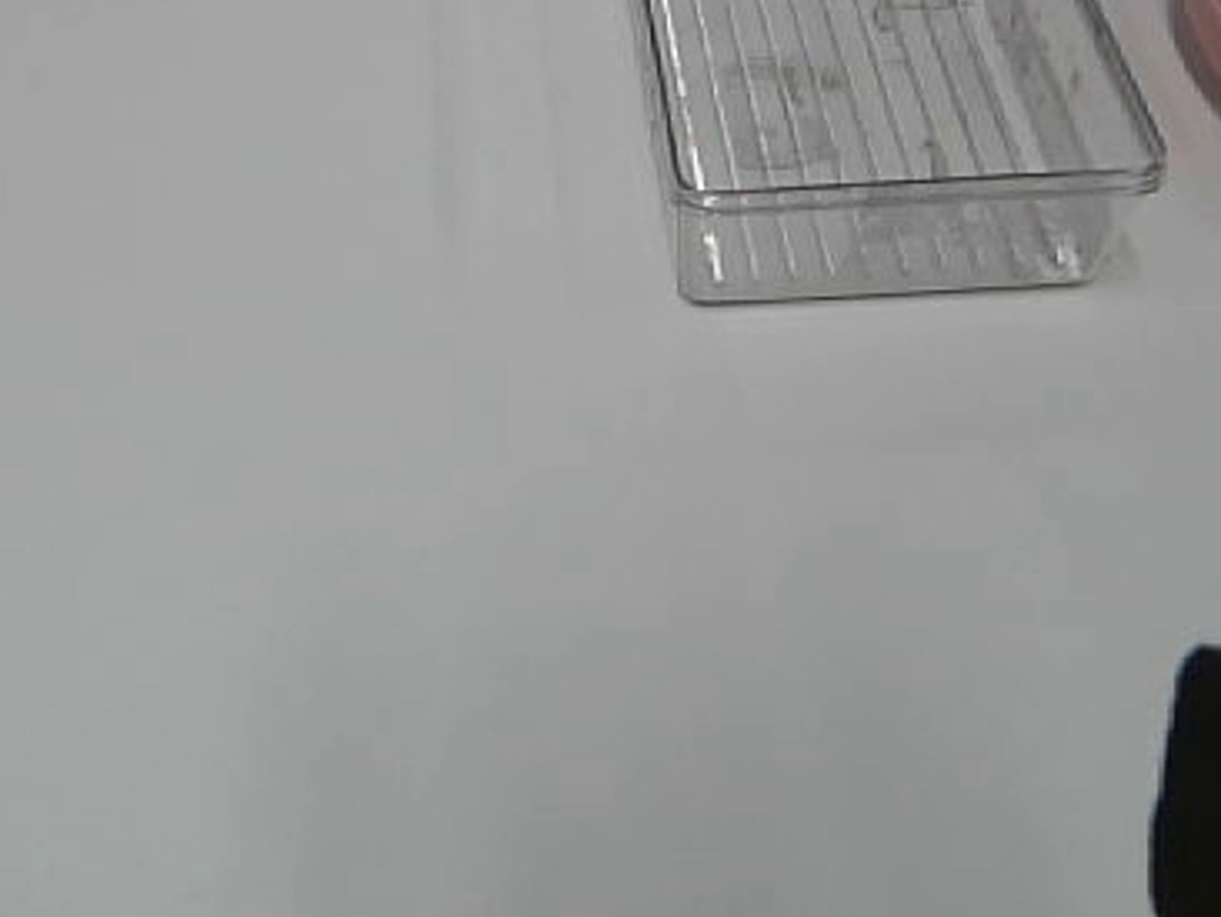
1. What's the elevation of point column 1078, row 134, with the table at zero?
2.2 centimeters
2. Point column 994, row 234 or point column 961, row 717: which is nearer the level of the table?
point column 961, row 717
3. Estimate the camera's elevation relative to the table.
35.9 centimeters
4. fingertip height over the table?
24.6 centimeters
